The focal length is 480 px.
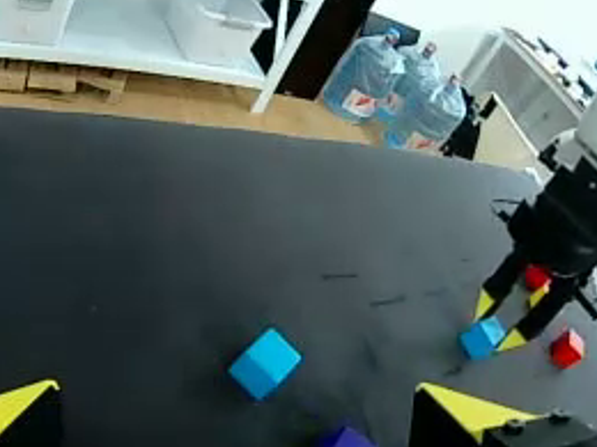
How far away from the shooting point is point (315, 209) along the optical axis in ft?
1.535

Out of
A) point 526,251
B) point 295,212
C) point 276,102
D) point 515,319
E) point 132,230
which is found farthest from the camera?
point 276,102

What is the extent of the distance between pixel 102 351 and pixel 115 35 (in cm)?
152.1

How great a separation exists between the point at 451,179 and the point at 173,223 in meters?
0.444

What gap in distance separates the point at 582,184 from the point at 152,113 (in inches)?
58.48

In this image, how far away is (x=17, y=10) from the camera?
1.174 metres

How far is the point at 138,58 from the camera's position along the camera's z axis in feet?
4.874

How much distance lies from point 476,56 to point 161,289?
9.134ft

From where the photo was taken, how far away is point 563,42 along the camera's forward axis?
2.725 meters

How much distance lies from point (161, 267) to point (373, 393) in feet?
0.613

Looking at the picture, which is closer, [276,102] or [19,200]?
[19,200]

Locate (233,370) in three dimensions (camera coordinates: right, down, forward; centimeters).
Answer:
(-4.0, 9.5, 29.9)

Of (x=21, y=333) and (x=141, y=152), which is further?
(x=141, y=152)

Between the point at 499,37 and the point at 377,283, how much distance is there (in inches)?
99.29

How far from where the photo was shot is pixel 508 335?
0.414 m

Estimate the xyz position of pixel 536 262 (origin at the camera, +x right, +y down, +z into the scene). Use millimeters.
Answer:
(195, 32, 360)

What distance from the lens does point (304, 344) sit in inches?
13.96

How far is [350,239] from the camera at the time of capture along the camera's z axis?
0.464 m

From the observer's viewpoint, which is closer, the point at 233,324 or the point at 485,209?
the point at 233,324

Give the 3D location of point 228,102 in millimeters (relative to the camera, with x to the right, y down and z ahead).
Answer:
(-270, -479, 1846)

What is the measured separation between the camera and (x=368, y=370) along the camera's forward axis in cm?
36.9

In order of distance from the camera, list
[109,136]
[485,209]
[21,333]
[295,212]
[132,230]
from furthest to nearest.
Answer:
[485,209] → [295,212] → [109,136] → [132,230] → [21,333]

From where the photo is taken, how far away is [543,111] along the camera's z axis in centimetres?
285.4
